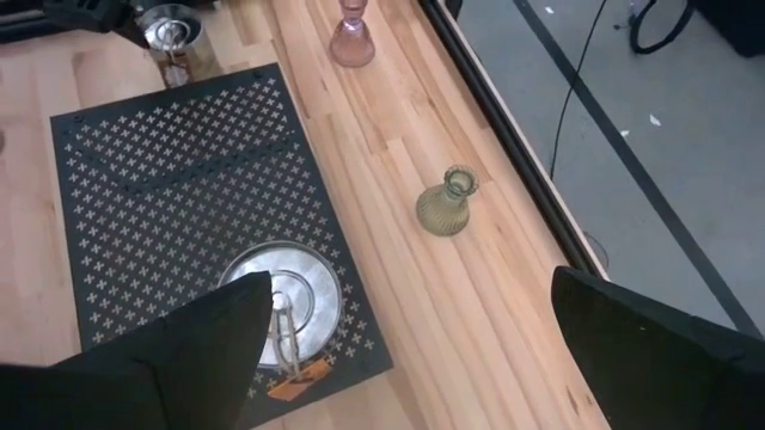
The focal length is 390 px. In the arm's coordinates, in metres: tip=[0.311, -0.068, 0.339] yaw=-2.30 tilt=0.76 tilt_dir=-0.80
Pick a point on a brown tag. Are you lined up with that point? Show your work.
Brown tag: at (291, 387)
Where the gripper would land, going straight down: (374, 344)
Error right in the image ≈ -0.053 m
Error up in the image ≈ -0.030 m
Image right, in the arm's axes = (cos(yaw), sin(yaw)) = (cos(-2.30), sin(-2.30)) = (-0.666, -0.746)
Image up, in the arm's axes = (-sin(yaw), cos(yaw)) = (0.746, -0.666)
Move = error right × image right + error up × image up = -0.053 × (-0.666, -0.746) + (-0.030) × (0.746, -0.666) = (0.013, 0.060) m
Target = tip + move = (0.311, -0.068) + (0.013, 0.060) = (0.324, -0.008) m
Length of the move = √(0.013² + 0.060²) = 0.061 m
Lined up (within 0.02 m)? 0.061 ≥ 0.02, so no
